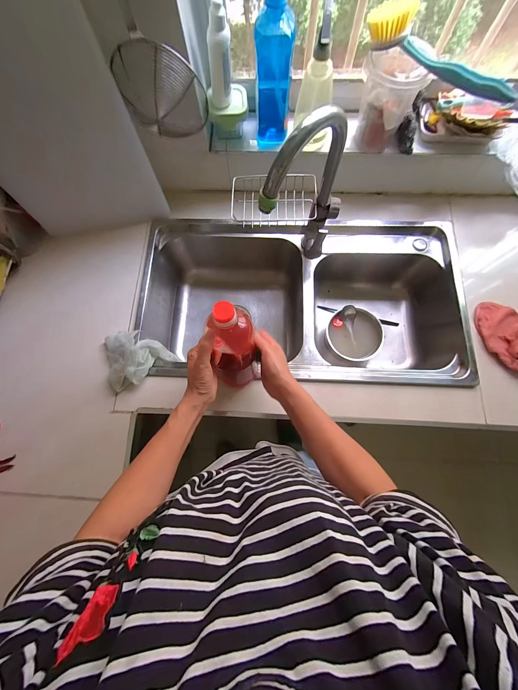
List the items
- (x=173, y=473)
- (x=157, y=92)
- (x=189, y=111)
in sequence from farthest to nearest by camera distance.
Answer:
(x=189, y=111), (x=157, y=92), (x=173, y=473)

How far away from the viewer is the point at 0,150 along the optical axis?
0.549 meters

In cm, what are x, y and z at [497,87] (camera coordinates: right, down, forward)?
(39.3, -42.5, 42.9)

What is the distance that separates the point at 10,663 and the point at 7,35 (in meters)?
0.896

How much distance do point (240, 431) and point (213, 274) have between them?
34.54 inches

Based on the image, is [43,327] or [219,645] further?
[43,327]

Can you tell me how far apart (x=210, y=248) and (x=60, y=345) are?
491 millimetres

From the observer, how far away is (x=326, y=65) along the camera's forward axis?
0.492 m

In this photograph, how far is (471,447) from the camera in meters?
1.407

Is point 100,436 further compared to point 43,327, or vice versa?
point 100,436

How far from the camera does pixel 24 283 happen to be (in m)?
0.653

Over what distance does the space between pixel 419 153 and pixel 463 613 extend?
0.804 m

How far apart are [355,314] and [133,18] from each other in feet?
2.328

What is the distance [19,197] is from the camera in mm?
603

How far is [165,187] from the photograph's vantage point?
2.213 feet

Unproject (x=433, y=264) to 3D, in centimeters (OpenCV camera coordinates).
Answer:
(44.2, -20.4, 66.0)

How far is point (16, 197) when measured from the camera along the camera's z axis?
0.598 m

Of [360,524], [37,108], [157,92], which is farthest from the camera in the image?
[37,108]

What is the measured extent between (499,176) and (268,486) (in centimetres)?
83.3

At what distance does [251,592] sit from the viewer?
18.8 cm

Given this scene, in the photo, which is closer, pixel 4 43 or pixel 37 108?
pixel 4 43

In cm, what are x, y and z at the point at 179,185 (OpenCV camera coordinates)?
(-20.6, -41.5, 67.7)

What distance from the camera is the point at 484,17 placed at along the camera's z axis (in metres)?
0.670
